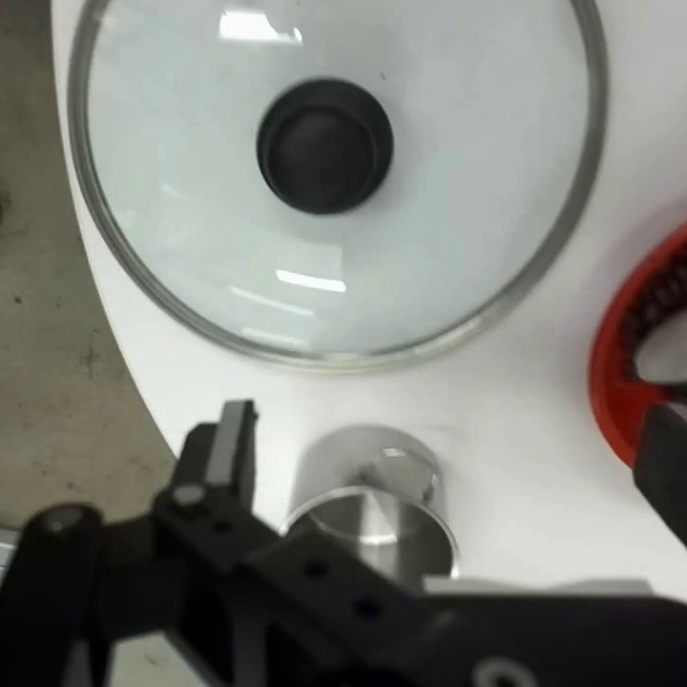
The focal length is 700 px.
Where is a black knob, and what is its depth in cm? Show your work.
Position in the image: (325, 127)
Edges: (257, 146), (392, 146)
Apparent span = 392 - 257 = 135 px
Actual span ≈ 5.9 cm
Distance = focal length · actual span / apparent span = 700 · 5.9 / 135 = 30.6 cm
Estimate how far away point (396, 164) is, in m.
0.340
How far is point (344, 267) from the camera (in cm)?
36.8
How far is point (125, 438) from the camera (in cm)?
136.9
